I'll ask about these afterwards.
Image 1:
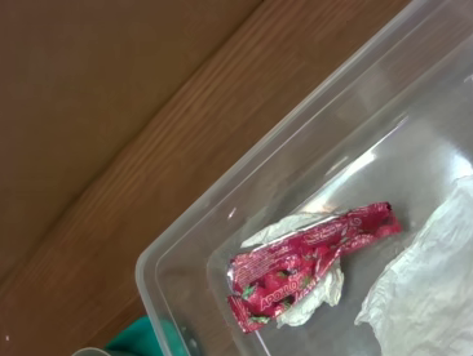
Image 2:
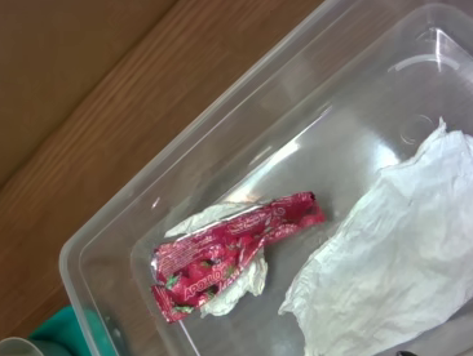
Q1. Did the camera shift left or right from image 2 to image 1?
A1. left

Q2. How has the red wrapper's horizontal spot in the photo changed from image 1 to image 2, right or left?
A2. left

